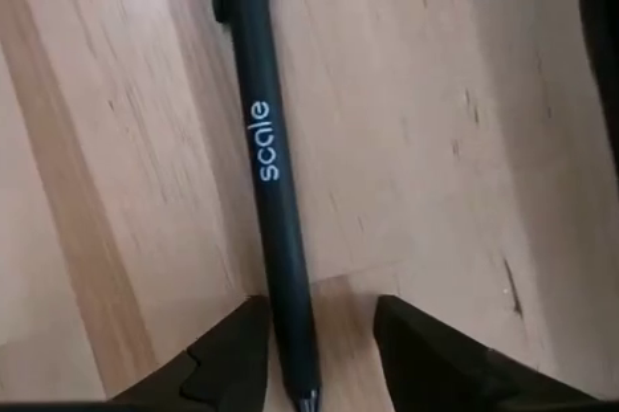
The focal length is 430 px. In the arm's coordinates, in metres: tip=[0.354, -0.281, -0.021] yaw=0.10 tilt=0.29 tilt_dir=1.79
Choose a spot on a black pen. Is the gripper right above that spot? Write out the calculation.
Black pen: pixel (276, 217)
Spot straight below the gripper: (332, 311)
Error right in the image ≈ -0.013 m
Error up in the image ≈ 0.023 m
Image right, in the arm's axes = (cos(yaw), sin(yaw)) = (cos(0.10), sin(0.10)) = (0.995, 0.100)
Image up, in the arm's axes = (-sin(yaw), cos(yaw)) = (-0.100, 0.995)
Move = error right × image right + error up × image up = -0.013 × (0.995, 0.100) + 0.023 × (-0.100, 0.995) = (-0.015, 0.022) m
Goal = tip + move = (0.354, -0.281) + (-0.015, 0.022) = (0.339, -0.259) m
Distance to move = √((-0.015)² + 0.022²) = 0.027 m
Lined up (within 0.02 m)? 0.027 ≥ 0.02, so no
